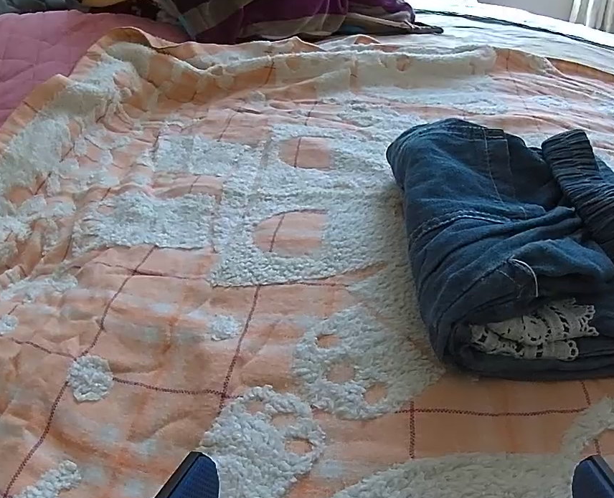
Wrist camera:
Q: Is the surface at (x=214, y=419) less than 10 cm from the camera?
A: no
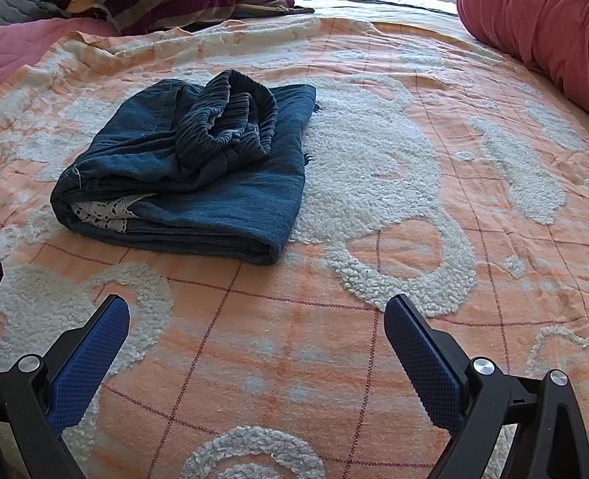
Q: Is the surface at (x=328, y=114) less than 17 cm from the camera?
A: no
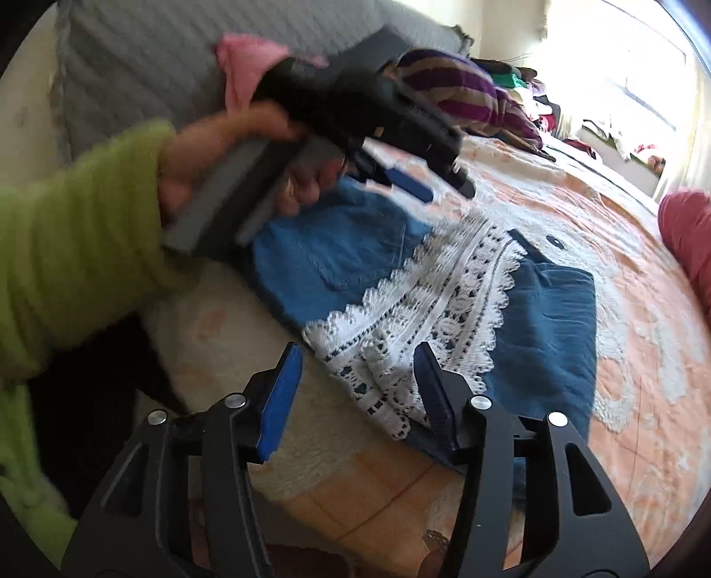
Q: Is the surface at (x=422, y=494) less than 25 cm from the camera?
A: yes
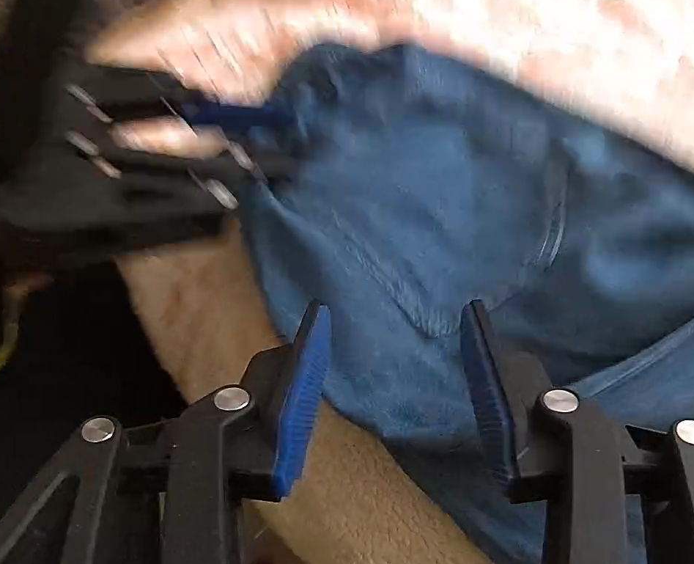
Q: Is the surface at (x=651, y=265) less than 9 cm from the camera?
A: no
